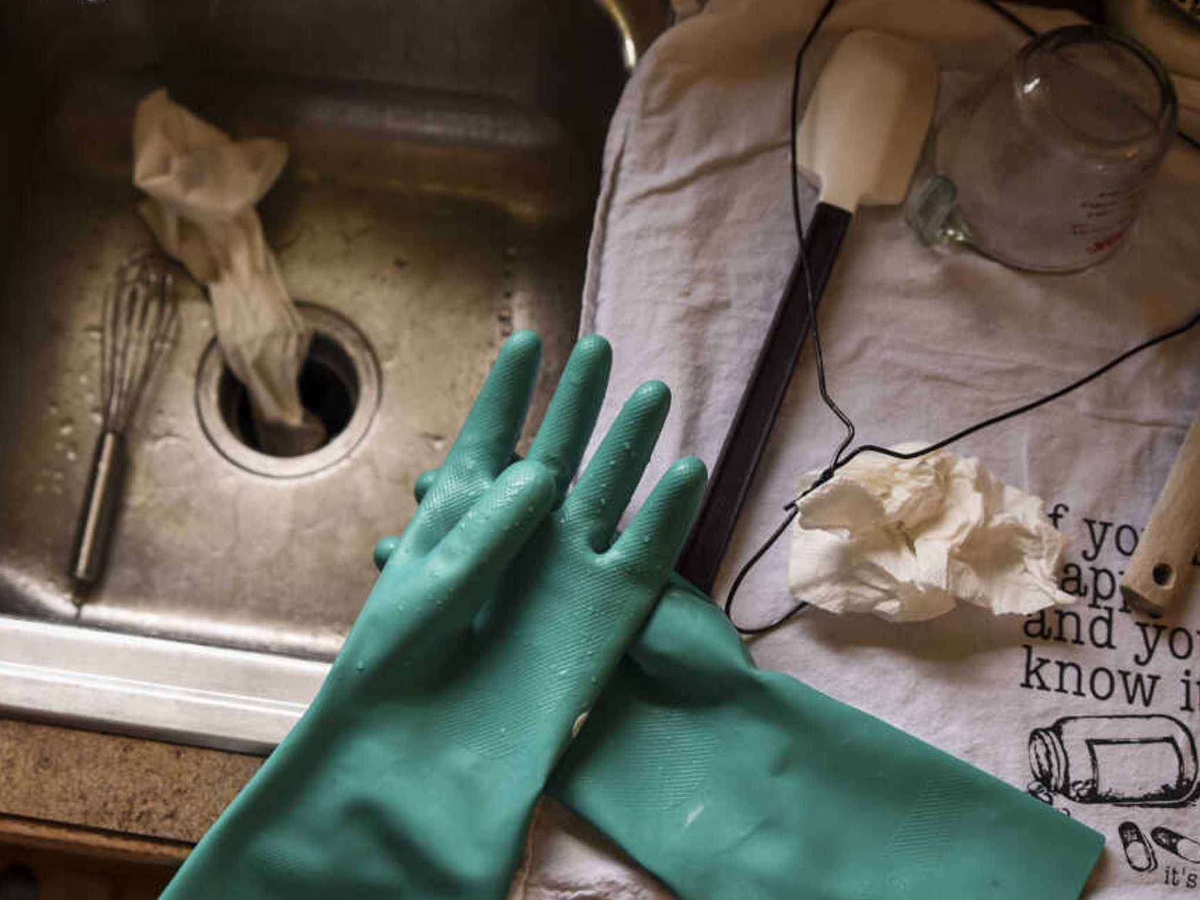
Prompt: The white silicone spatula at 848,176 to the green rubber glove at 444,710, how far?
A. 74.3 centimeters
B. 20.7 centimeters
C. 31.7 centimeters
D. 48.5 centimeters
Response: C

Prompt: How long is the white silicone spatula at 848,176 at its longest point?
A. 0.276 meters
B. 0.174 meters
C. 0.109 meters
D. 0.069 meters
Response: A

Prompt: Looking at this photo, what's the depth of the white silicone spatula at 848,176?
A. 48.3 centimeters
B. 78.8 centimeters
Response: B

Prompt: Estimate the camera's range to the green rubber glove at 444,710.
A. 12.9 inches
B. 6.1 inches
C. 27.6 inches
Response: C

